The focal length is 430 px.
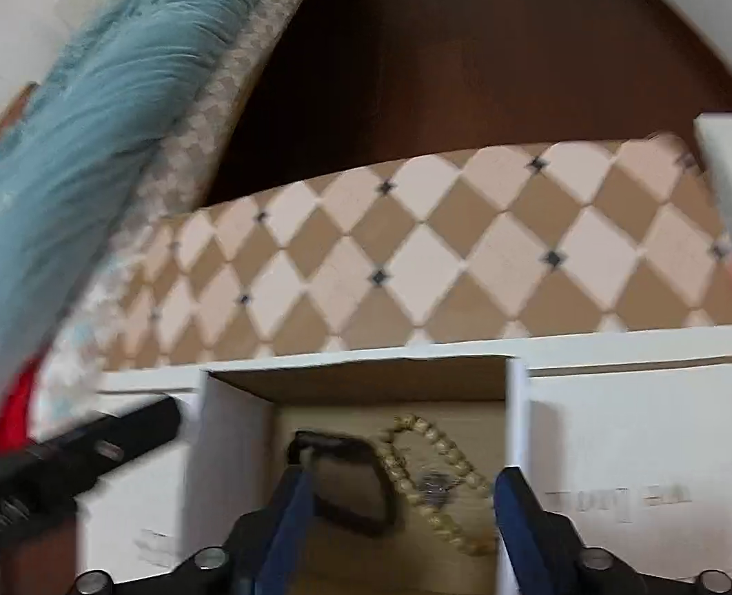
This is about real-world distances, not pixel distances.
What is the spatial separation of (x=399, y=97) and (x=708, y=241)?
1.054 meters

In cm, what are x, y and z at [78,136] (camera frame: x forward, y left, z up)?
(41.5, 35.9, 21.7)

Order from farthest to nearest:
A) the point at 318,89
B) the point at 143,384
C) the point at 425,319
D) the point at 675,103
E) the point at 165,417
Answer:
the point at 318,89, the point at 675,103, the point at 143,384, the point at 425,319, the point at 165,417

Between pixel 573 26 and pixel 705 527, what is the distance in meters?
1.418

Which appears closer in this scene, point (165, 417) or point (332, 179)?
point (165, 417)

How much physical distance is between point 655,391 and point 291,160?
1.127 meters

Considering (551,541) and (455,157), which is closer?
(551,541)

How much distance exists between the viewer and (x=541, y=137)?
880 millimetres

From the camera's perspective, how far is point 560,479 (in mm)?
197

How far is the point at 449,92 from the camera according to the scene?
3.460ft

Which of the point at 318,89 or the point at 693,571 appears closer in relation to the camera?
the point at 693,571

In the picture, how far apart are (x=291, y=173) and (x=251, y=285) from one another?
858 mm

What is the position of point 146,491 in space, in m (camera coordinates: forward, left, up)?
(0.307, 0.197, -0.159)

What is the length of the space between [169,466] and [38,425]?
0.219 meters

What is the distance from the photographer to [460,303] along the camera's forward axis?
10.58 inches

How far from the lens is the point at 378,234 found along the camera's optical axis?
1.047 feet

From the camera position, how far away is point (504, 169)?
30.2 centimetres

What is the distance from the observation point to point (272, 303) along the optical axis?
332 millimetres

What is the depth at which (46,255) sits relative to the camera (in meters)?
0.388

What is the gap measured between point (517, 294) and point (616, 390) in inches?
3.38

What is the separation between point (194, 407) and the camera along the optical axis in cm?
22.7

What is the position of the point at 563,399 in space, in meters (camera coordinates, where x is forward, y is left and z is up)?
(0.216, -0.111, -0.055)

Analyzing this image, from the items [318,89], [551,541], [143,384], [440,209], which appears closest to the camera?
[551,541]
